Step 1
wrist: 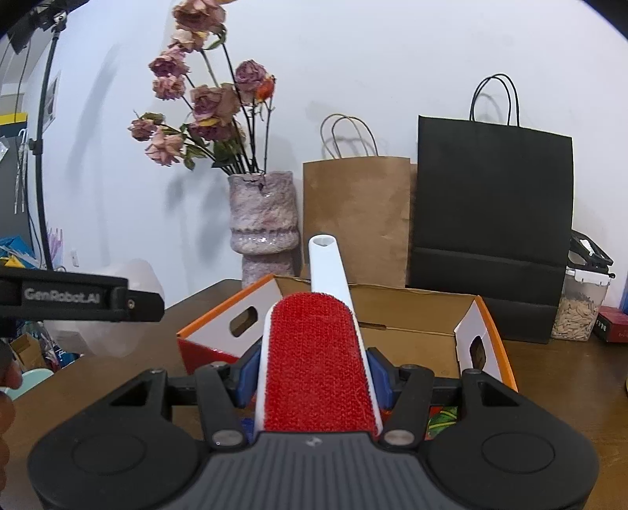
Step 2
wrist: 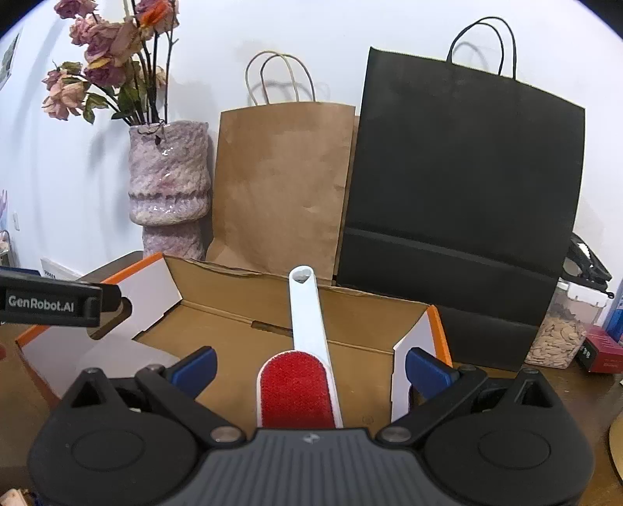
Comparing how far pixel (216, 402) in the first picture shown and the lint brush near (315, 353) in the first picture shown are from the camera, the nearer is pixel (216, 402) in the first picture shown.
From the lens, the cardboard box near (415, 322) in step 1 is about 0.425 meters away.
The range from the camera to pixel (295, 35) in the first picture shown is 0.459 meters.
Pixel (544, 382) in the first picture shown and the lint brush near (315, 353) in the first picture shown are 0.347 meters apart.
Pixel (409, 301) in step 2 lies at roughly 0.282 meters from the camera.
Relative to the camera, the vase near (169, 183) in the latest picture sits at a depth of 0.344 meters.
